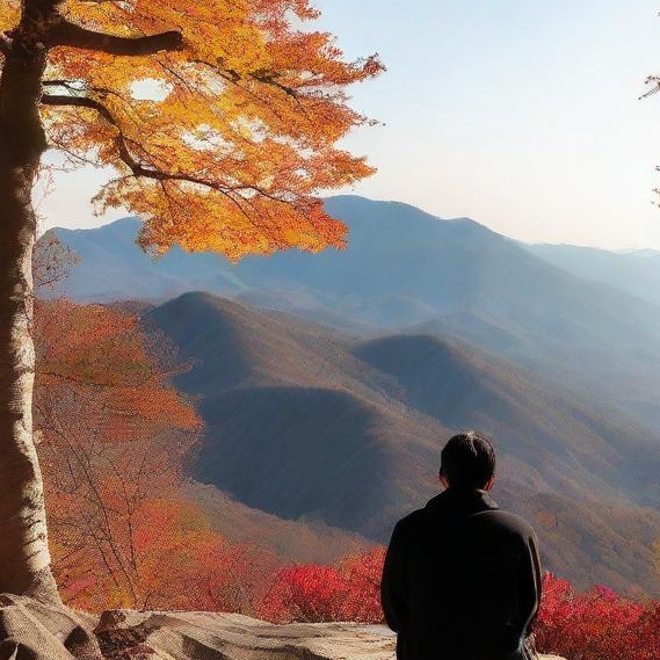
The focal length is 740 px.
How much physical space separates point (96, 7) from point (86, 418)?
1558 centimetres

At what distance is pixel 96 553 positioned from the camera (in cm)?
2651

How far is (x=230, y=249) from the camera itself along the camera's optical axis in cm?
912

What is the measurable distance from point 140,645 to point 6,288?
10.2 ft

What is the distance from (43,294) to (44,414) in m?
3.71

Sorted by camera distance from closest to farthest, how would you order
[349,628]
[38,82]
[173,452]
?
1. [38,82]
2. [349,628]
3. [173,452]

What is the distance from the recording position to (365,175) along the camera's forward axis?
341 inches

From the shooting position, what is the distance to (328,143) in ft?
26.8

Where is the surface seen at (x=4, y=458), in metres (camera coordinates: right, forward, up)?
(-2.62, 6.49, -1.05)

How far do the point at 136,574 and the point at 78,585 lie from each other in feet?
7.05

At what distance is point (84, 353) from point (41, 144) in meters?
10.3

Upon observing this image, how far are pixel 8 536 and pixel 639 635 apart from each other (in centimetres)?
738

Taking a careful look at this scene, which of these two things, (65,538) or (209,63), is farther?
(65,538)

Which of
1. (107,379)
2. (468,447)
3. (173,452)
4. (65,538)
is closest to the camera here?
(468,447)

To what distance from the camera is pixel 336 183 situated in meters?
8.70

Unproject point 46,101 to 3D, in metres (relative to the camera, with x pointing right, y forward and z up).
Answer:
(-2.71, 7.64, 2.24)

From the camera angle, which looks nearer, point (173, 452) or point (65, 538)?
point (65, 538)

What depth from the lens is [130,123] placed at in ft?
27.6

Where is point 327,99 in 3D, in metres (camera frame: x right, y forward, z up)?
(0.00, 7.72, 2.40)

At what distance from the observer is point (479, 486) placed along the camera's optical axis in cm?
321

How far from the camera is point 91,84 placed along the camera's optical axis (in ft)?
27.7

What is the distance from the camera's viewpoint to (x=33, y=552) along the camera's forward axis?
650 cm

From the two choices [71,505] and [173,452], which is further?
[173,452]
